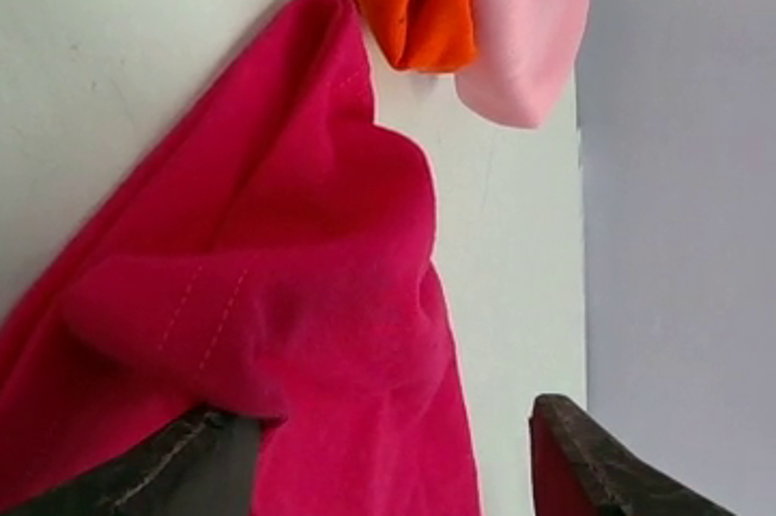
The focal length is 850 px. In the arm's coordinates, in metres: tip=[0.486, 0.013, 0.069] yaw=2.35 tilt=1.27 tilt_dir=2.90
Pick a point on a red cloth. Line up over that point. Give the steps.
Red cloth: pixel (252, 276)
Going straight down, the gripper lands at: (181, 374)
Offset right in the image ≈ 0.001 m
Offset up in the image ≈ 0.022 m
Image right, in the arm's axes = (cos(yaw), sin(yaw)) = (cos(2.35), sin(2.35)) = (-0.703, 0.711)
Image up, in the arm's axes = (-sin(yaw), cos(yaw)) = (-0.711, -0.703)
Move = offset right × image right + offset up × image up = 0.001 × (-0.703, 0.711) + 0.022 × (-0.711, -0.703) = (-0.016, -0.015) m
Target = tip + move = (0.486, 0.013) + (-0.016, -0.015) = (0.470, -0.002) m
Length of the move = √((-0.016)² + (-0.015)²) = 0.022 m
Lined up before moving (within 0.02 m)? 0.022 ≥ 0.02, so no
